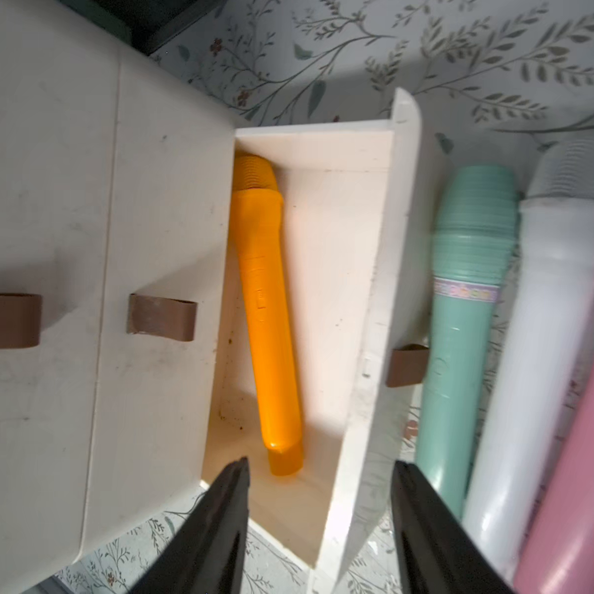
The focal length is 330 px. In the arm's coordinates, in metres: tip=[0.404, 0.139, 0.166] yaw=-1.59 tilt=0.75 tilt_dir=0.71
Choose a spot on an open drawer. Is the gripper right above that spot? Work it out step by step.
Open drawer: pixel (377, 288)
Going straight down, the gripper lands at: (438, 392)
Offset right in the image ≈ -0.019 m
Offset up in the image ≈ 0.058 m
Image right, in the arm's axes = (cos(yaw), sin(yaw)) = (cos(-1.59), sin(-1.59)) = (-0.019, -1.000)
Image up, in the arm's axes = (-sin(yaw), cos(yaw)) = (1.000, -0.019)
Move = offset right × image right + offset up × image up = -0.019 × (-0.019, -1.000) + 0.058 × (1.000, -0.019) = (0.058, 0.018) m
Goal = tip + move = (0.404, 0.139) + (0.058, 0.018) = (0.462, 0.157) m
Length of the move = √(0.058² + 0.018²) = 0.061 m
Lined up (within 0.02 m)? 0.061 ≥ 0.02, so no
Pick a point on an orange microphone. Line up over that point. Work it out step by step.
Orange microphone: pixel (265, 308)
Going straight down, the gripper lands at: (438, 392)
Offset right in the image ≈ -0.127 m
Offset up in the image ≈ 0.050 m
Image right, in the arm's axes = (cos(yaw), sin(yaw)) = (cos(-1.59), sin(-1.59)) = (-0.019, -1.000)
Image up, in the arm's axes = (-sin(yaw), cos(yaw)) = (1.000, -0.019)
Move = offset right × image right + offset up × image up = -0.127 × (-0.019, -1.000) + 0.050 × (1.000, -0.019) = (0.052, 0.126) m
Goal = tip + move = (0.404, 0.139) + (0.052, 0.126) = (0.456, 0.265) m
Length of the move = √(0.052² + 0.126²) = 0.136 m
Already lined up (within 0.02 m)? 0.136 ≥ 0.02, so no
